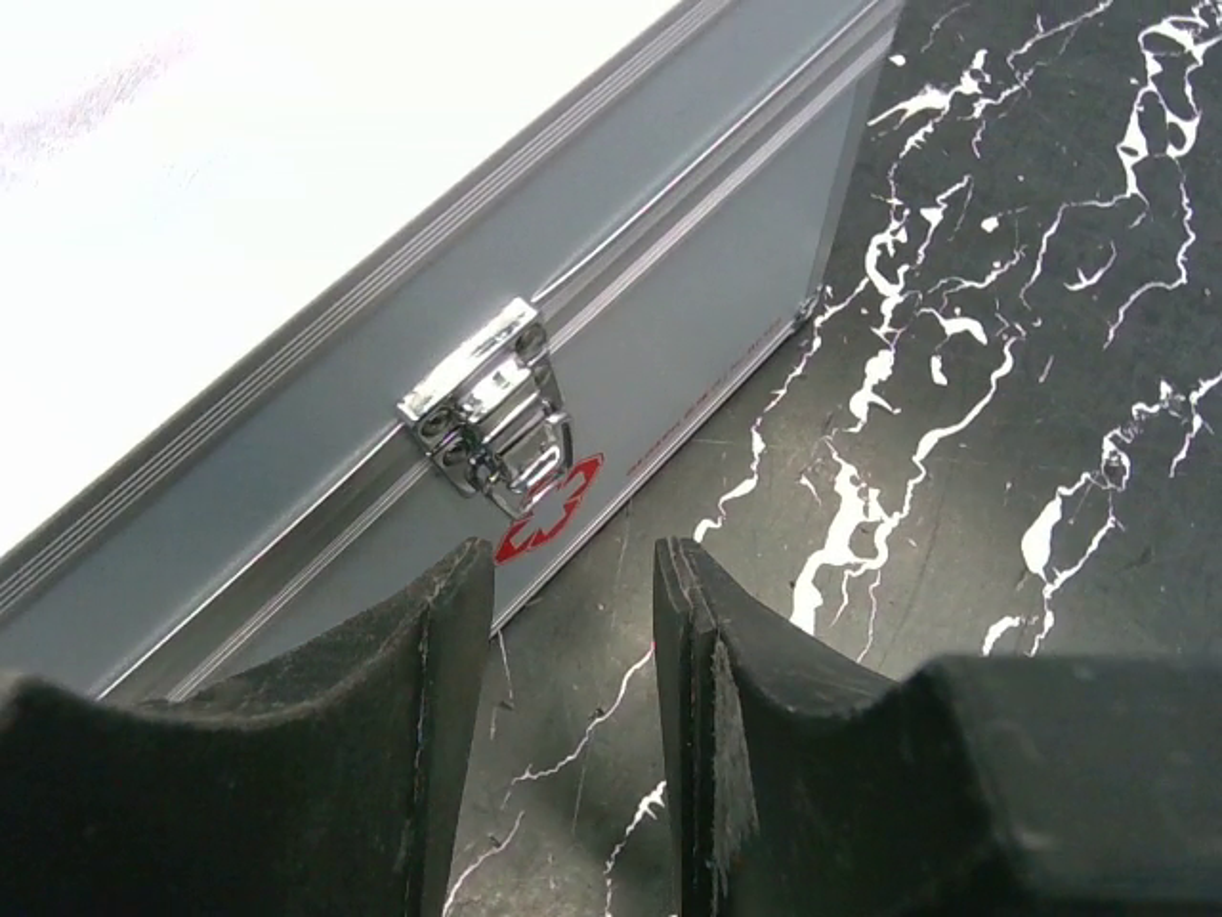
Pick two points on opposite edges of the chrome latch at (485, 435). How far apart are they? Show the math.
True span ≈ 2.8 cm
Endpoints: (443, 473), (555, 375)
Span in pixels = √((555 − 443)² + (473 − 375)²) = 149 px
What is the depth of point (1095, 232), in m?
0.273
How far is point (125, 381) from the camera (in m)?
0.090
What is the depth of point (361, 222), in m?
0.098
